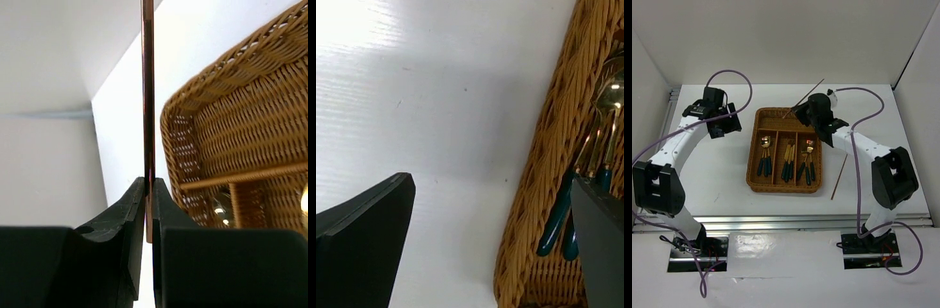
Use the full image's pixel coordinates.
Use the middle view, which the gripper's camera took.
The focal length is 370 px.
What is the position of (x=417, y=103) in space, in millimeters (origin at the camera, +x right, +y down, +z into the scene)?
(-39, -38, 283)

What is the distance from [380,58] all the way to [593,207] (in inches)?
8.11

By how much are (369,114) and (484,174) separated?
10.3 centimetres

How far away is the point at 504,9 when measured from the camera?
0.269m

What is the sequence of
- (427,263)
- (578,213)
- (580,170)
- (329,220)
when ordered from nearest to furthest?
1. (329,220)
2. (578,213)
3. (580,170)
4. (427,263)

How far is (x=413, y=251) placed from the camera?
1.064ft

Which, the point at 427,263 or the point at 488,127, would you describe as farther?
the point at 427,263

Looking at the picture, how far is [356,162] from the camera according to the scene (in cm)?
29.2

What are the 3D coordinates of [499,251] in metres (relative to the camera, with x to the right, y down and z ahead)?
(0.027, 0.086, 0.332)

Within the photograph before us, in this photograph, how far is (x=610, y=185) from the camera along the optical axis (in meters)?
0.318

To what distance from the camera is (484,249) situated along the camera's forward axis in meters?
0.335

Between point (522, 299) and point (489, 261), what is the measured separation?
51 mm

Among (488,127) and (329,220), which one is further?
(488,127)

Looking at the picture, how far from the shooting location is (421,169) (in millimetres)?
301

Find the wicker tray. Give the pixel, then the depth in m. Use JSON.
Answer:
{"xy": [552, 129], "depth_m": 0.265}

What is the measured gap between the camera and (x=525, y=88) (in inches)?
11.45

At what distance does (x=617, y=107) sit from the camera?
286 mm

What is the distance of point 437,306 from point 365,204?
26.9 cm
